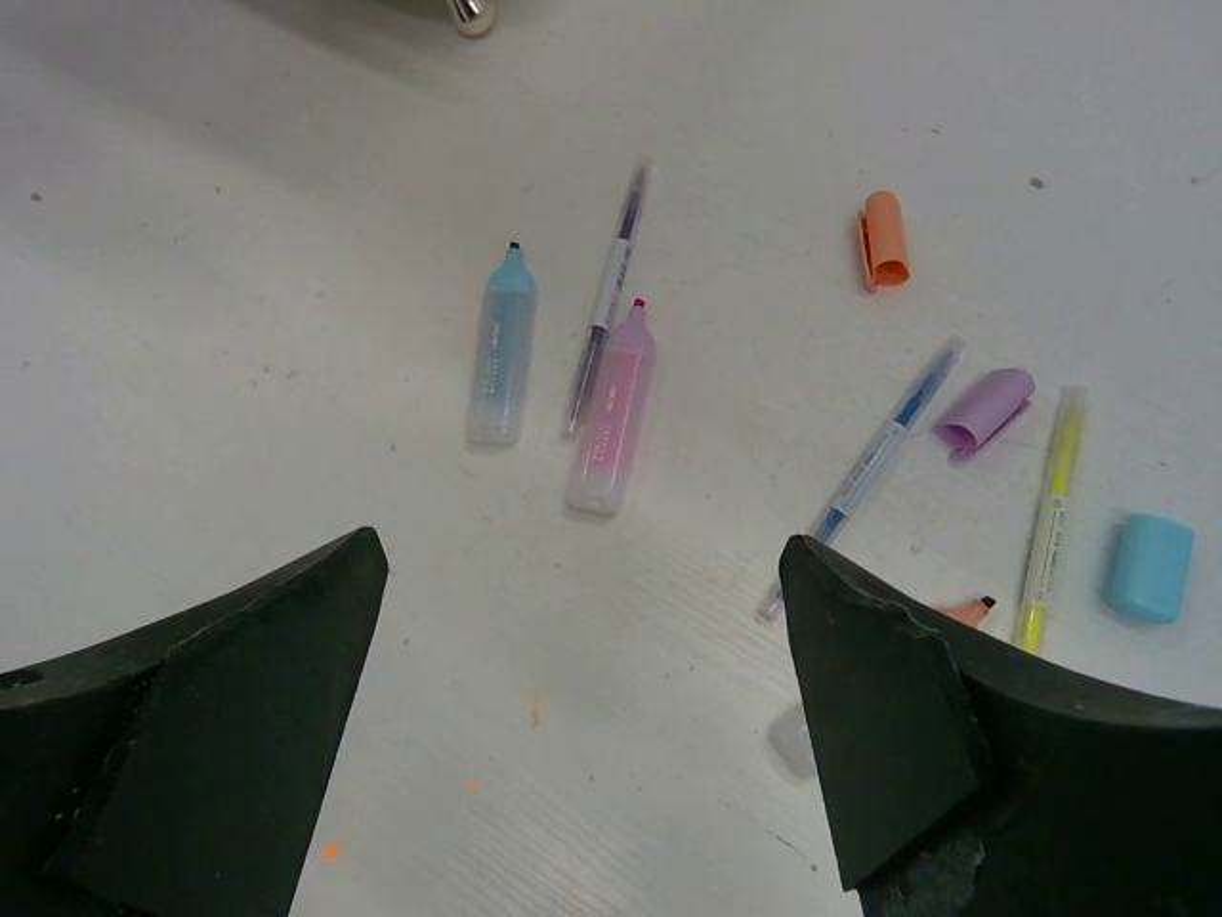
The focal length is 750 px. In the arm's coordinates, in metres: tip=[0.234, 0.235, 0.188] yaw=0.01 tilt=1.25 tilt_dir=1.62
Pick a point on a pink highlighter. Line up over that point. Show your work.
Pink highlighter: pixel (611, 405)
Spot straight below the gripper: (635, 655)
Error right in the image ~ -0.009 m
Error up in the image ~ 0.106 m
Image right, in the arm's axes = (cos(yaw), sin(yaw)) = (cos(0.01), sin(0.01)) = (1.000, 0.010)
Image up, in the arm's axes = (-sin(yaw), cos(yaw)) = (-0.010, 1.000)
Move = error right * image right + error up * image up = -0.009 * (1.000, 0.010) + 0.106 * (-0.010, 1.000) = (-0.010, 0.106) m
Goal = tip + move = (0.234, 0.235) + (-0.010, 0.106) = (0.224, 0.341) m
Length of the move = sqrt((-0.010)**2 + 0.106**2) = 0.106 m
Lined up already (within 0.02 m)? 0.106 >= 0.02, so no
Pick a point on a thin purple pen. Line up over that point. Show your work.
Thin purple pen: pixel (606, 297)
Spot straight below the gripper: (635, 655)
Error right in the image ~ -0.013 m
Error up in the image ~ 0.165 m
Image right, in the arm's axes = (cos(yaw), sin(yaw)) = (cos(0.01), sin(0.01)) = (1.000, 0.010)
Image up, in the arm's axes = (-sin(yaw), cos(yaw)) = (-0.010, 1.000)
Move = error right * image right + error up * image up = -0.013 * (1.000, 0.010) + 0.165 * (-0.010, 1.000) = (-0.015, 0.165) m
Goal = tip + move = (0.234, 0.235) + (-0.015, 0.165) = (0.219, 0.400) m
Length of the move = sqrt((-0.015)**2 + 0.165**2) = 0.166 m
Lined up already (within 0.02 m)? 0.166 >= 0.02, so no
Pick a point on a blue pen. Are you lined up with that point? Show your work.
Blue pen: pixel (883, 455)
Spot straight below the gripper: (635, 655)
Error right in the image ~ 0.108 m
Error up in the image ~ 0.084 m
Image right, in the arm's axes = (cos(yaw), sin(yaw)) = (cos(0.01), sin(0.01)) = (1.000, 0.010)
Image up, in the arm's axes = (-sin(yaw), cos(yaw)) = (-0.010, 1.000)
Move = error right * image right + error up * image up = 0.108 * (1.000, 0.010) + 0.084 * (-0.010, 1.000) = (0.107, 0.085) m
Goal = tip + move = (0.234, 0.235) + (0.107, 0.085) = (0.341, 0.320) m
Length of the move = sqrt(0.107**2 + 0.085**2) = 0.137 m
Lined up (within 0.02 m)? 0.137 >= 0.02, so no
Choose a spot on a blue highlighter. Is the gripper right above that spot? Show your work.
Blue highlighter: pixel (503, 348)
Spot straight below the gripper: (635, 655)
Error right in the image ~ -0.060 m
Error up in the image ~ 0.136 m
Image right, in the arm's axes = (cos(yaw), sin(yaw)) = (cos(0.01), sin(0.01)) = (1.000, 0.010)
Image up, in the arm's axes = (-sin(yaw), cos(yaw)) = (-0.010, 1.000)
Move = error right * image right + error up * image up = -0.060 * (1.000, 0.010) + 0.136 * (-0.010, 1.000) = (-0.061, 0.135) m
Goal = tip + move = (0.234, 0.235) + (-0.061, 0.135) = (0.173, 0.370) m
Length of the move = sqrt((-0.061)**2 + 0.135**2) = 0.148 m
Lined up (within 0.02 m)? 0.148 >= 0.02, so no
